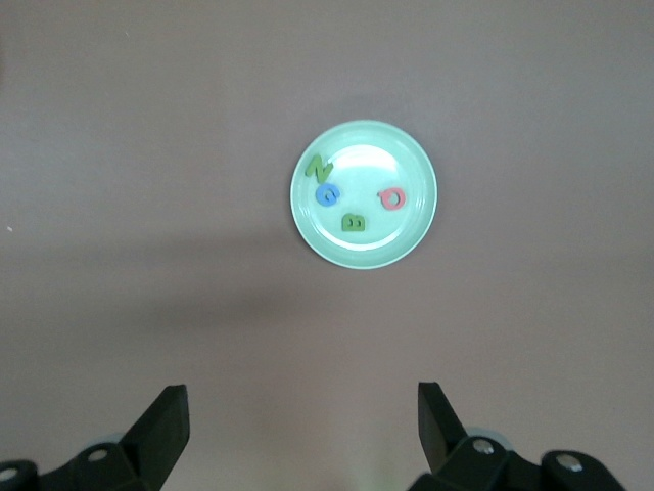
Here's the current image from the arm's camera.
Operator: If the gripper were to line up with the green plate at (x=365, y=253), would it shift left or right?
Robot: right
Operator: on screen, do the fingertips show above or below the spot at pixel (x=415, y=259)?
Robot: Below.
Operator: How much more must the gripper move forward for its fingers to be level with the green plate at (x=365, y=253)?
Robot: Approx. 0.397 m.
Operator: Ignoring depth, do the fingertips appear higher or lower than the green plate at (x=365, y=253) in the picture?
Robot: Lower.
